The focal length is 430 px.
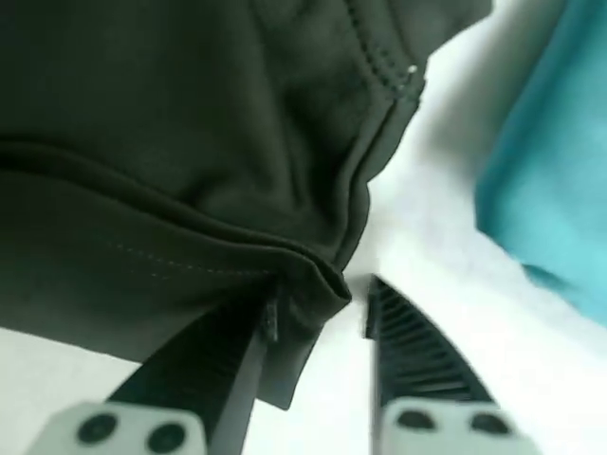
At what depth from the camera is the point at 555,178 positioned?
0.272 feet

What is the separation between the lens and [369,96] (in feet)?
0.338

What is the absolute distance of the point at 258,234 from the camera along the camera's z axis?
0.390 ft

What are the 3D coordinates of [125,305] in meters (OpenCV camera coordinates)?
(-0.055, 0.023, 0.126)

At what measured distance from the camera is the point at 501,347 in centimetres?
12.9

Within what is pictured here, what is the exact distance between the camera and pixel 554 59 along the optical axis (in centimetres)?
8.5

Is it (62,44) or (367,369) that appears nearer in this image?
(62,44)

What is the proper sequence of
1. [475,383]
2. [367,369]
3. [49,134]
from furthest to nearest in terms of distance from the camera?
[367,369], [49,134], [475,383]

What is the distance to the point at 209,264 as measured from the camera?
0.123m

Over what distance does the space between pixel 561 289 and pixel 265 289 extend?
0.072m

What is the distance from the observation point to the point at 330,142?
0.356 ft

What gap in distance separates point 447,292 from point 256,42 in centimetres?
8.4

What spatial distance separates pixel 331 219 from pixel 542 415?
9.7 centimetres

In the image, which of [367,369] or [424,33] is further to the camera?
[367,369]

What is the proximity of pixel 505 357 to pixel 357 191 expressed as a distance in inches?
2.79

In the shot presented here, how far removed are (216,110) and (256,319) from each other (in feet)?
0.178

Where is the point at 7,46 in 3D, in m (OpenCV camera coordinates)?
(-0.074, -0.044, 0.103)

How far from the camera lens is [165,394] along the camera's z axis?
83mm

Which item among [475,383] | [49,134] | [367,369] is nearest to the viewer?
[475,383]

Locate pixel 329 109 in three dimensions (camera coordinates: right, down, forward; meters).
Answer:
(0.004, -0.029, 0.106)

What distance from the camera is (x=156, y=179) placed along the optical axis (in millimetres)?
115

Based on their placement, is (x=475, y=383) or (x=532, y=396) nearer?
(x=475, y=383)

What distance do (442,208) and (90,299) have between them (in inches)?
4.04
